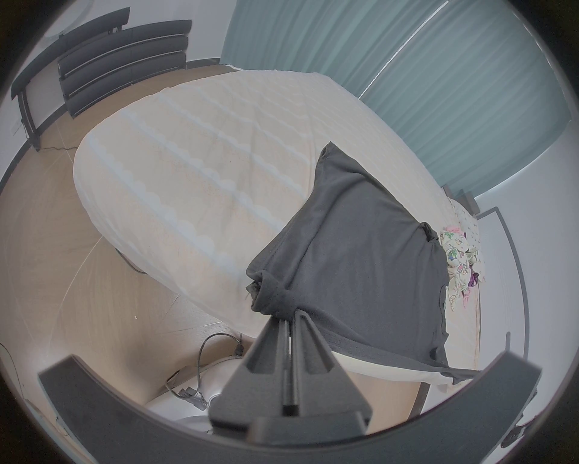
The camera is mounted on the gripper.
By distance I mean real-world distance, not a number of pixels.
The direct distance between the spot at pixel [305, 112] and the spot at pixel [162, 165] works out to 40 centimetres.
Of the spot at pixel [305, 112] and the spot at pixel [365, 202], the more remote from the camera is the spot at pixel [305, 112].
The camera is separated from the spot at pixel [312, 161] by 29 centimetres.
